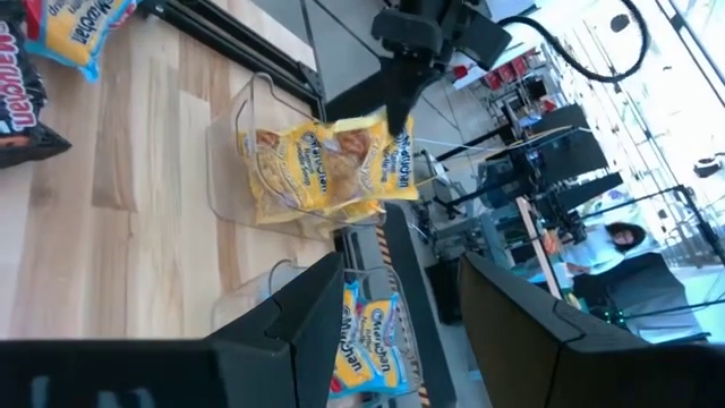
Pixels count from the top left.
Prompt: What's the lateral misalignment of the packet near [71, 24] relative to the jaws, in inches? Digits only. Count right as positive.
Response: -11.6

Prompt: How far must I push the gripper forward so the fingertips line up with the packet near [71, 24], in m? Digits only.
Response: 0.280

